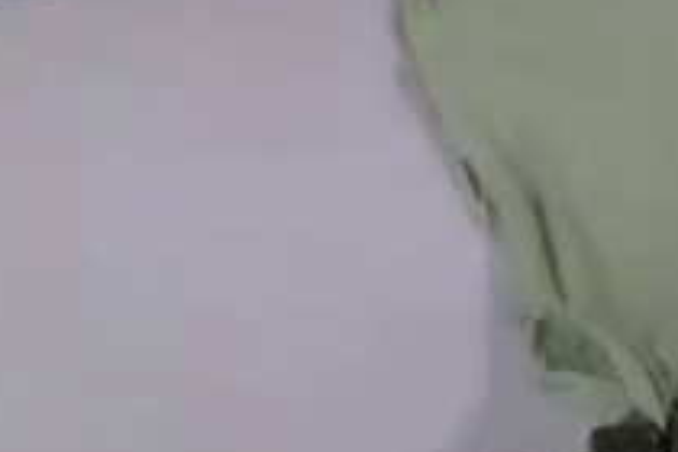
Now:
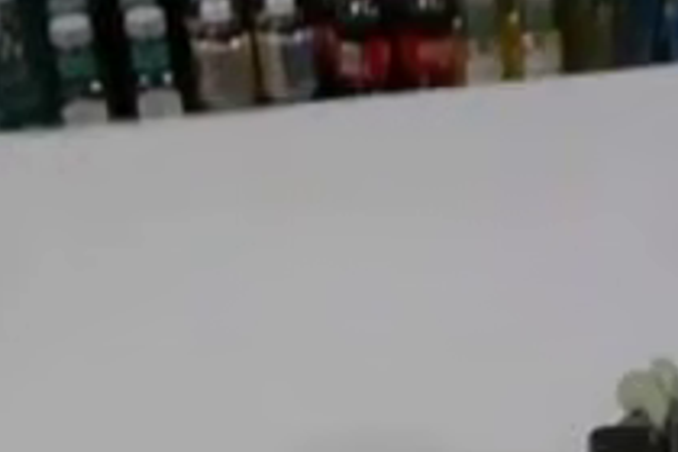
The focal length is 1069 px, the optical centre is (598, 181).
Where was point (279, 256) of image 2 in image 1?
[218, 46]
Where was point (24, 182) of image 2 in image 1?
[56, 15]
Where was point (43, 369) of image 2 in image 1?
[61, 119]
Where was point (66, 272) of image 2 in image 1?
[80, 66]
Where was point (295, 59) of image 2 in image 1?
out of view
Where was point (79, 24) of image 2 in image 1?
out of view
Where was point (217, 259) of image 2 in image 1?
[178, 51]
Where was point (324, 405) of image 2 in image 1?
[230, 126]
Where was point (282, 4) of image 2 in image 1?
out of view
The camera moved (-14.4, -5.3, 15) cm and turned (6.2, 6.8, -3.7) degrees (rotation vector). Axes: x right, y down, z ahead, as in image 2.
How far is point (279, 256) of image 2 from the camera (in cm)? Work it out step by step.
Match in image 1: (218, 46)
Lens distortion: small
With the camera's turn undone = (218, 46) rotated by (-6.2, -6.8, 3.7) degrees = (79, 129)
Parallax in x = 79 − 279 = -200 px
Pixels from centre = 79 − 598 = -519 px
Depth = (focal length × move right − pixels from centre × move ahead) ÷ parallax = (1069 × (-14.4) − (-519) × 15) ÷ (-200) = (-15393.6 − (-7785)) ÷ (-200) = -7608.6 ÷ (-200) = 38.0 cm
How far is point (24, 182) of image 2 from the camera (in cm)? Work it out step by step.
Match in image 1: (56, 15)
Lens distortion: small
With the camera's turn undone = (56, 15) rotated by (-6.2, -6.8, 3.7) degrees = (-97, 84)
Parallax in x = -97 − 24 = -121 px
Pixels from centre = -97 − 598 = -695 px
Depth = (focal length × move right − pixels from centre × move ahead) ÷ parallax = (1069 × (-14.4) − (-695) × 15) ÷ (-121) = (-15393.6 − (-10425)) ÷ (-121) = -4968.6 ÷ (-121) = 41.1 cm
